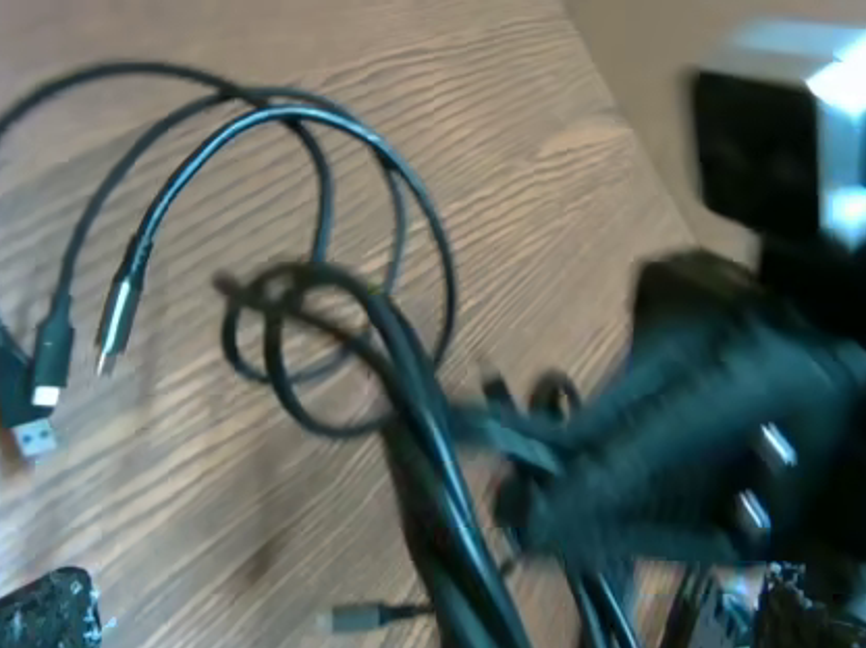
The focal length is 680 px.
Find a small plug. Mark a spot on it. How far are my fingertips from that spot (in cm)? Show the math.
Where the fingertips would meet: pixel (429, 610), depth: about 9.5 cm
Small plug: pixel (52, 352), depth: about 24.2 cm
Forward = object depth - fingertip depth = 24.2 - 9.5 = 14.7 cm
Right of the fingertips: about -13.7 cm
Down from the fingertips: about -4.0 cm
Total distance = sqrt(forward^2 + right^2 + down^2) = sqrt(14.7^2 + (-13.7)^2 + (-4.0)^2) = 20.5 cm
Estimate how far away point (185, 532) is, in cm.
29.9
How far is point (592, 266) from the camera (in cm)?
63.8
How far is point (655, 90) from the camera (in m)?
0.785
